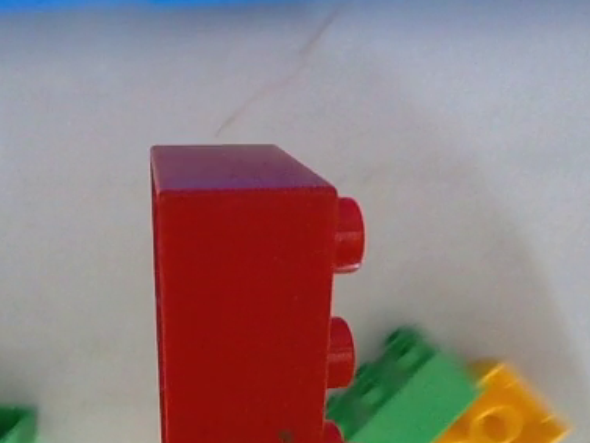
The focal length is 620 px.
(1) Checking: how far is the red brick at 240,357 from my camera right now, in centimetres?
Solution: 7.2 cm
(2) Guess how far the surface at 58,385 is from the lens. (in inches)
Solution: 8.1 in
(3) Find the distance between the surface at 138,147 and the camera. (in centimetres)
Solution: 20.3 cm
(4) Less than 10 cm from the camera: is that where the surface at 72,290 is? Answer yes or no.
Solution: no
